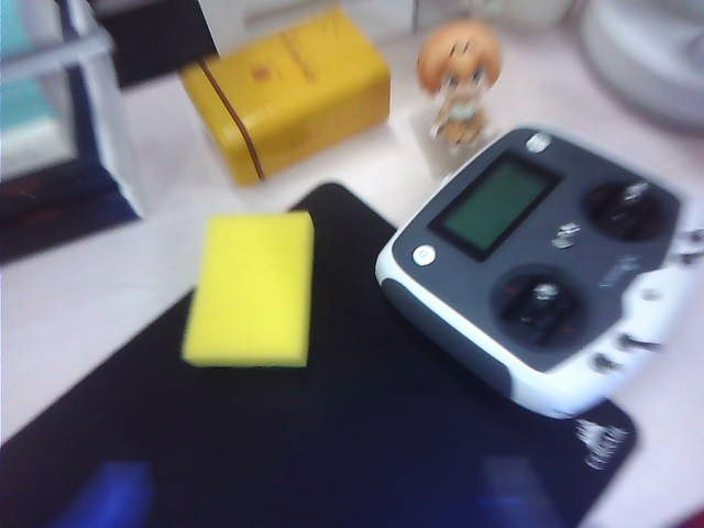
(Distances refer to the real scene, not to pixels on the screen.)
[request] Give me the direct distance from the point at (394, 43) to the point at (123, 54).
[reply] ~0.25 m.
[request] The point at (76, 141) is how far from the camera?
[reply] ~0.36 m.
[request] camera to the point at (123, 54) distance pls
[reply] ~0.46 m.
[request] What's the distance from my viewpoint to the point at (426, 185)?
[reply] ~0.38 m.
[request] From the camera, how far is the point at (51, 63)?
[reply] ~0.32 m.
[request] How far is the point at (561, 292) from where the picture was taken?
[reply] ~0.28 m.
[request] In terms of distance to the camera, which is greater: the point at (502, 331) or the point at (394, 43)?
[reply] The point at (394, 43).
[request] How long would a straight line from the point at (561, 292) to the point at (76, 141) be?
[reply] ~0.34 m.
